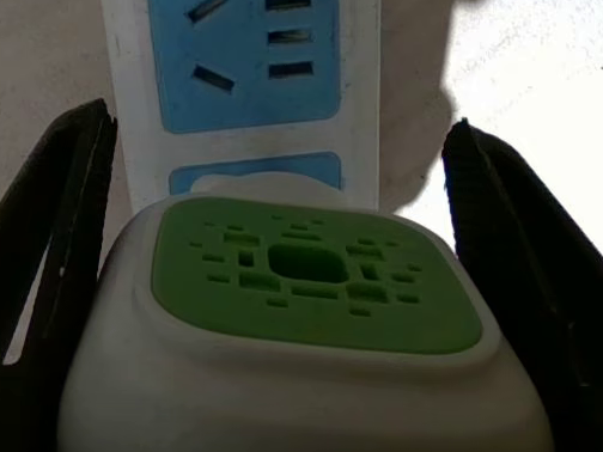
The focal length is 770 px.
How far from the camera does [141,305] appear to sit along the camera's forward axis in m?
0.080

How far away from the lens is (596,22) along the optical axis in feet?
0.633

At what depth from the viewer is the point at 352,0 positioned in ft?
0.508

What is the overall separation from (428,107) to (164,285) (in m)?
0.129

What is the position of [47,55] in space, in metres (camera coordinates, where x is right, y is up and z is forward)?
(-0.060, 0.040, 0.176)

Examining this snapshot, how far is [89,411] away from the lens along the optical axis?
0.075 metres

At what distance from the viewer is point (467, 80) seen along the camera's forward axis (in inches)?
7.70

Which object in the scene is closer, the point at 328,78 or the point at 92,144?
the point at 92,144

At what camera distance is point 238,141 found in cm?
15.8

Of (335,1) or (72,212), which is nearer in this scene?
(72,212)

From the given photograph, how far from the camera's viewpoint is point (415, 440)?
0.242 feet

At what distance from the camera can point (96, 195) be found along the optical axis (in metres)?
0.110

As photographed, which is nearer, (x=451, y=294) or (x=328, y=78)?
(x=451, y=294)

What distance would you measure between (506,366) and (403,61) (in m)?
0.119

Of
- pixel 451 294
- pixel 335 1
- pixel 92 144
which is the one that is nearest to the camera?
pixel 451 294

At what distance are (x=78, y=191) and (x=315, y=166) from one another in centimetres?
6.7

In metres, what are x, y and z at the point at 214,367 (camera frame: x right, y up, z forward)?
(-0.009, -0.013, 0.075)

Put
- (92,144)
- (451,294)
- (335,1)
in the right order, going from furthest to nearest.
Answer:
1. (335,1)
2. (92,144)
3. (451,294)

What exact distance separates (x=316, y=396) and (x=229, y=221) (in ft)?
0.093

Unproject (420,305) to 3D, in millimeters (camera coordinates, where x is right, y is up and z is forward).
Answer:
(13, -8, 88)

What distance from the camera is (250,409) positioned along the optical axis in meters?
0.073

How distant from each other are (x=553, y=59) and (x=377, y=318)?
134mm
